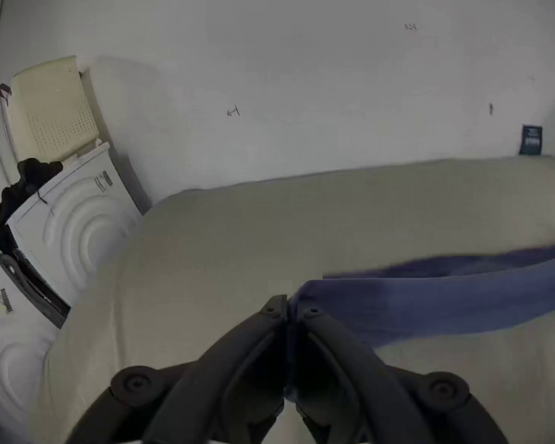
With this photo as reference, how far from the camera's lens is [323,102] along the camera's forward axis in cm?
61.5

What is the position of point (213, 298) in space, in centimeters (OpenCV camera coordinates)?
(-12.4, 14.8, 39.0)

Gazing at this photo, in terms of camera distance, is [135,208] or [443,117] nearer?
[443,117]

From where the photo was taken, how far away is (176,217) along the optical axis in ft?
2.330

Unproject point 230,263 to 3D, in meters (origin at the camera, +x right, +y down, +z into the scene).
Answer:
(-0.102, 0.090, 0.462)

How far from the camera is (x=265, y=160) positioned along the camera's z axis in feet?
2.580

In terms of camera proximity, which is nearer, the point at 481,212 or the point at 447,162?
the point at 481,212

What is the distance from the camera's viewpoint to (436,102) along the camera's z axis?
0.519 m

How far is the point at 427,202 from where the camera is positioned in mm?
448

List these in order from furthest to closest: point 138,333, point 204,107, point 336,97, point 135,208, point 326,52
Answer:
point 135,208, point 204,107, point 336,97, point 326,52, point 138,333

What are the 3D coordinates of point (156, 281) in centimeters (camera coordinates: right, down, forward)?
(-29.5, 14.8, 46.5)

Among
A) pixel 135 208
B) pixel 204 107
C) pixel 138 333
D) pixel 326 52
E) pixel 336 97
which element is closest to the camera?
pixel 138 333

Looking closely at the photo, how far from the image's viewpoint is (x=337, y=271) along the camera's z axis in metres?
0.372

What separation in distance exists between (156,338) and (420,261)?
50.5 cm

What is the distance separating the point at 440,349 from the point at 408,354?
4.9 centimetres

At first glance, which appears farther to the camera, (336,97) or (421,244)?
(336,97)

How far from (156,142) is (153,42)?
429 millimetres

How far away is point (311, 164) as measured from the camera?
2.489 ft

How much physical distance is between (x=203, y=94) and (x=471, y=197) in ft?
2.971

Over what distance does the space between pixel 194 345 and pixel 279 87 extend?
0.723 m

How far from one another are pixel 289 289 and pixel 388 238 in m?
0.220

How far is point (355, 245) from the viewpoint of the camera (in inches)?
16.17

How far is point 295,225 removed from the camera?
1.686 ft
